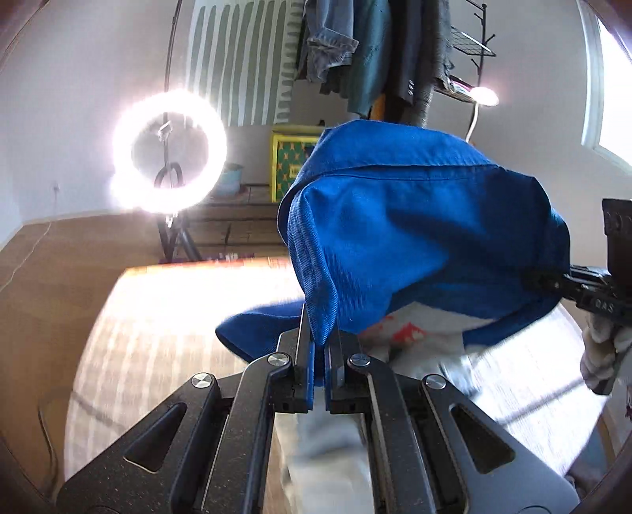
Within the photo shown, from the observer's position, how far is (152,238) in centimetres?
106.7

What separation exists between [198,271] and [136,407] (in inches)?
12.50

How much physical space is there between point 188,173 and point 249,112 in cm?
51.3

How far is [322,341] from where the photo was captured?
3.76 inches

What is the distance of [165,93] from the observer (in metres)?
0.356

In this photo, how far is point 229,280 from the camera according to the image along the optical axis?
0.470 m

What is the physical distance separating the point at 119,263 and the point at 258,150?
0.850 m

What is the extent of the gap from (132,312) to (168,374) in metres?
0.175

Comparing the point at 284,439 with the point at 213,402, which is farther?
the point at 284,439

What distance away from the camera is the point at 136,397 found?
0.239 meters

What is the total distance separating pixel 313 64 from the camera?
0.643 metres

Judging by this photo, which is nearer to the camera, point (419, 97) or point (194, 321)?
point (194, 321)

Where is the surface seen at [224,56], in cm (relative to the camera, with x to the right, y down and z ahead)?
(-34.8, -74.7, 66.8)

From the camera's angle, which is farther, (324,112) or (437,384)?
(324,112)

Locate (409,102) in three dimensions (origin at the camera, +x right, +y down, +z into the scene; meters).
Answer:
(0.325, -0.512, 0.684)

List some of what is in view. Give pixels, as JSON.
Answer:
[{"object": "blue garment", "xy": [415, 237]}]

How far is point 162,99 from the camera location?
1.183ft

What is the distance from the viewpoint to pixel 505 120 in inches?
41.65
